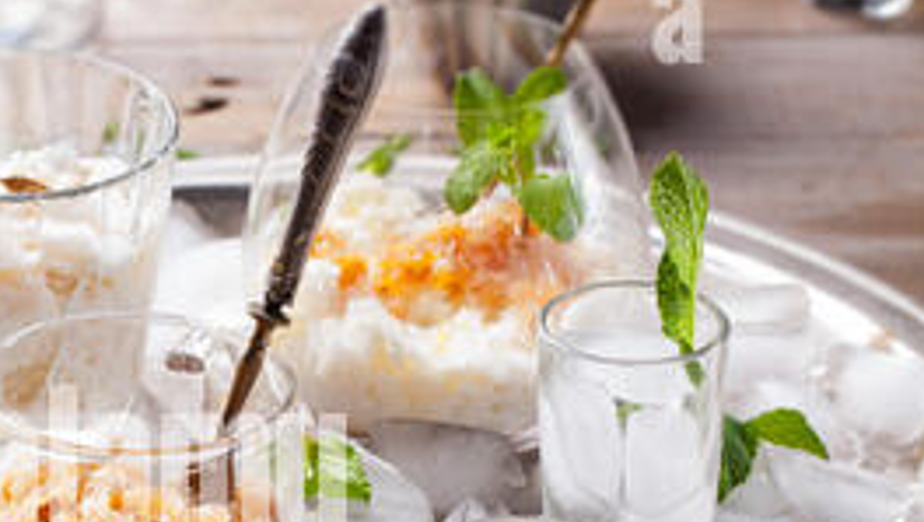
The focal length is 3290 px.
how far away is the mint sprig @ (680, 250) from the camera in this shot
Estimated at 91.5 centimetres.
